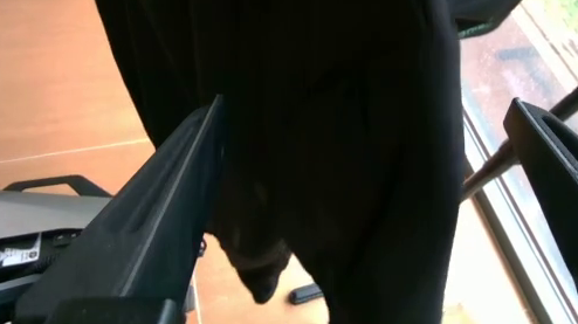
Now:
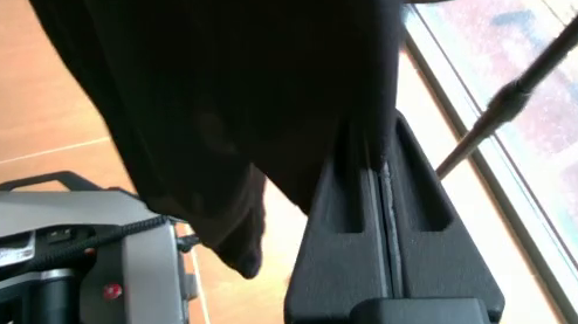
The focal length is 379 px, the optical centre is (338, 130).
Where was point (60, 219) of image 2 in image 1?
[67, 223]
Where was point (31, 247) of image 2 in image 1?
[36, 249]
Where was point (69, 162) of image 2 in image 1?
[76, 165]
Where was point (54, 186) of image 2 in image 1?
[64, 189]
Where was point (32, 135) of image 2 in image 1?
[41, 136]
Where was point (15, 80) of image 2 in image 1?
[29, 81]
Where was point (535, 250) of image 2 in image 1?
[528, 281]
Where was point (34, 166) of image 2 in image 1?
[41, 167]
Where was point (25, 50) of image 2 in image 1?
[41, 53]
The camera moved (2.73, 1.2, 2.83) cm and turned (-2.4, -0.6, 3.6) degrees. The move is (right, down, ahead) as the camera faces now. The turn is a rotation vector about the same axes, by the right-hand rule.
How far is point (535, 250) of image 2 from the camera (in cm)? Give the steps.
Same point in image 1: (528, 281)
Lens distortion: small
Without the rotation = (528, 281) rotated by (2.4, 0.6, -3.6) degrees = (539, 252)
Parallax in x = 539 − 535 = 4 px, too small to triangulate
Estimated depth ≈ 111.8 cm
